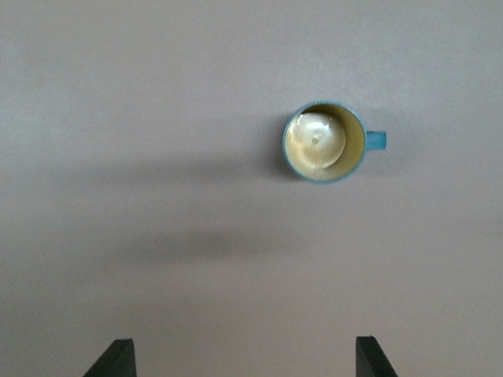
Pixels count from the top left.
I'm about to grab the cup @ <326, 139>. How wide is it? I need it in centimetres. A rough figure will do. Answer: 10
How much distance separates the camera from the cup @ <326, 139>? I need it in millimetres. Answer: 462
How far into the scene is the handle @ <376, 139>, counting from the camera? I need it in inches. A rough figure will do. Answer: 17
